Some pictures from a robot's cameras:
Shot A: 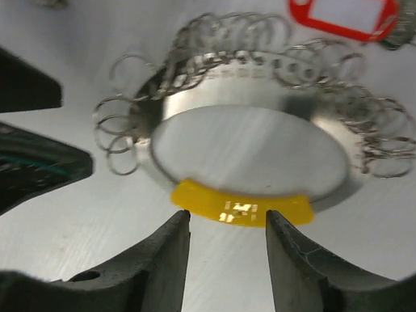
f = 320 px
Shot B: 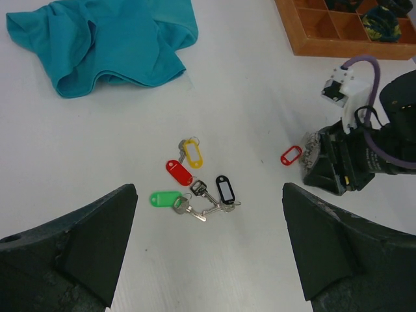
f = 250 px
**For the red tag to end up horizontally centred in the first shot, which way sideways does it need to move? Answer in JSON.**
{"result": "left"}

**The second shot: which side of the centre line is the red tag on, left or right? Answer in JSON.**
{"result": "right"}

